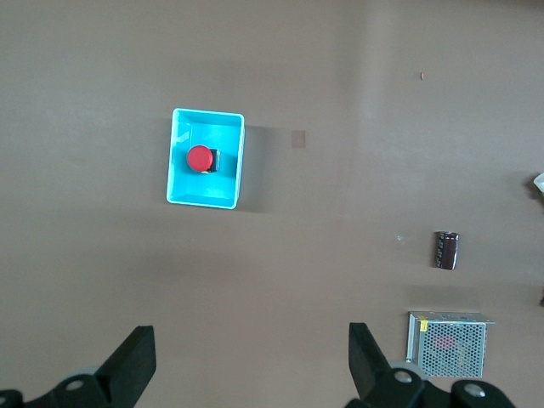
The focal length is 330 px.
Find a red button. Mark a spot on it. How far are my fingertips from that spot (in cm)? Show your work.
Where the fingertips would meet: pixel (253, 332), depth ~ 16.4 cm
Red button: pixel (199, 156), depth ~ 49.3 cm
Forward = object depth - fingertip depth = 49.3 - 16.4 = 32.9 cm
Right of the fingertips ~ -10.2 cm
Down from the fingertips ~ -13.8 cm
Total distance = sqrt(forward**2 + right**2 + down**2) = sqrt(32.9**2 + (-10.2)**2 + (-13.8)**2) = 37.1 cm
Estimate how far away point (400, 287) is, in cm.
58.1
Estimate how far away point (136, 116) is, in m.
0.568
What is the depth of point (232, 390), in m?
0.607
